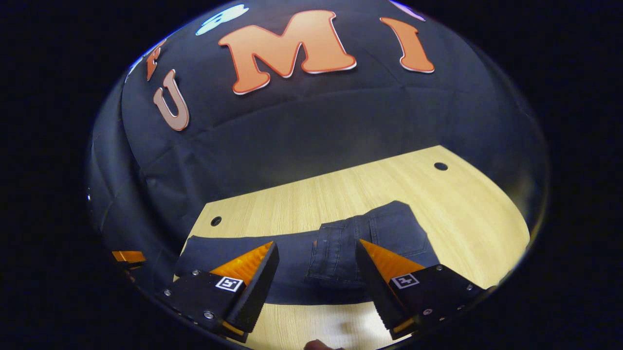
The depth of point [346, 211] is fourteen inches.
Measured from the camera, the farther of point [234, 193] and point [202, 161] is point [234, 193].
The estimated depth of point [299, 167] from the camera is twenty-one inches.
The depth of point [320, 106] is sixteen inches.
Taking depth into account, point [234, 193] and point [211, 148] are nine inches apart.
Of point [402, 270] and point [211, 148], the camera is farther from point [211, 148].
